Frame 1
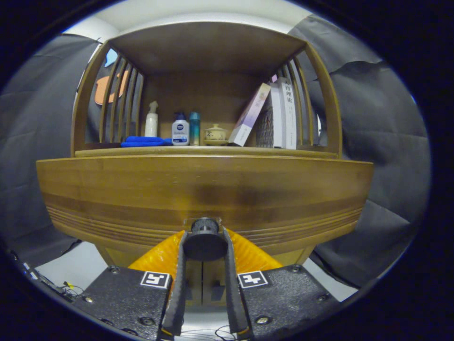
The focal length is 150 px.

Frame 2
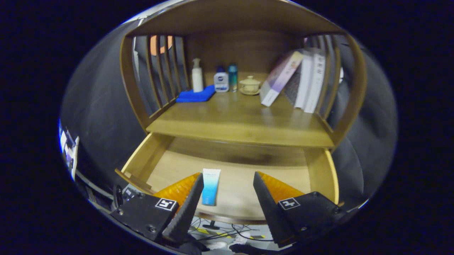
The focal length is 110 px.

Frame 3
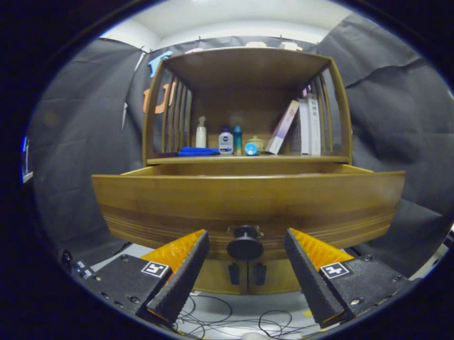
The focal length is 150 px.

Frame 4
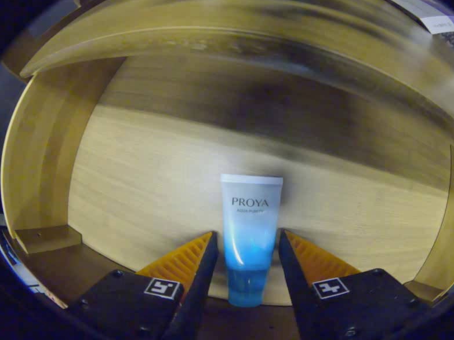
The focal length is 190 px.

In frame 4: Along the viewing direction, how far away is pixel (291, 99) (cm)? 13.9
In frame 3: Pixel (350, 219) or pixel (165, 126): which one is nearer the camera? pixel (350, 219)
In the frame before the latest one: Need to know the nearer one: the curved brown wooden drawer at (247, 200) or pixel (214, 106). curved brown wooden drawer at (247, 200)
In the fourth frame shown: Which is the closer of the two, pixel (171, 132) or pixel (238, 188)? pixel (238, 188)
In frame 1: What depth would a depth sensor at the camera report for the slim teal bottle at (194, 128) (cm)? 51.8
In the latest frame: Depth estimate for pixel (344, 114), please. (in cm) 13.3
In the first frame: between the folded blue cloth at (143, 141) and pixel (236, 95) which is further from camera pixel (236, 95)
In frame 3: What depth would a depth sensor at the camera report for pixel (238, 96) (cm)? 64.7
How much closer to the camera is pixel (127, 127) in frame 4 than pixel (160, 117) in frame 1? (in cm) 36.4
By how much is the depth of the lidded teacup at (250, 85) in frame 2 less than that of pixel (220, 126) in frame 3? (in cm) 27.9
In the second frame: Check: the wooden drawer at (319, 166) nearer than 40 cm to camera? yep
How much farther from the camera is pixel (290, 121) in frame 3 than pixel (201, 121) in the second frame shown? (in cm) 17.3
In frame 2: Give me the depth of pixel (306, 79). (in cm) 26.3
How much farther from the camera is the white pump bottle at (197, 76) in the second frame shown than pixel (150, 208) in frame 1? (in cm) 29.7
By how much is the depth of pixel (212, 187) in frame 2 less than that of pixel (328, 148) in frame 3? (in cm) 19.1
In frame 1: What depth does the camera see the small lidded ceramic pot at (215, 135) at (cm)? 47.7
